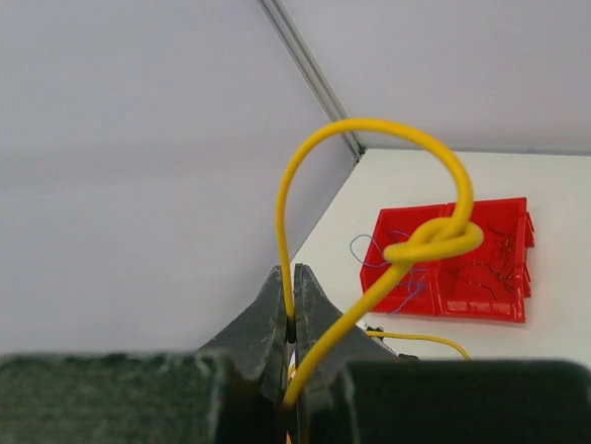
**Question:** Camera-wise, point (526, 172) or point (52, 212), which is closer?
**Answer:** point (52, 212)

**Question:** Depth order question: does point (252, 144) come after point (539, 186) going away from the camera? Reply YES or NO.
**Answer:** YES

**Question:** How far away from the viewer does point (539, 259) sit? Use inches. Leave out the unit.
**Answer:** 25.7

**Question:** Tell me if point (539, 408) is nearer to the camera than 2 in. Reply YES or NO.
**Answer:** YES

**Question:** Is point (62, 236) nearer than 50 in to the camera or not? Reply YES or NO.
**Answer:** YES

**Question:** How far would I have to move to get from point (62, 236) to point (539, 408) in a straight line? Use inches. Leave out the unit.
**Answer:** 29.5

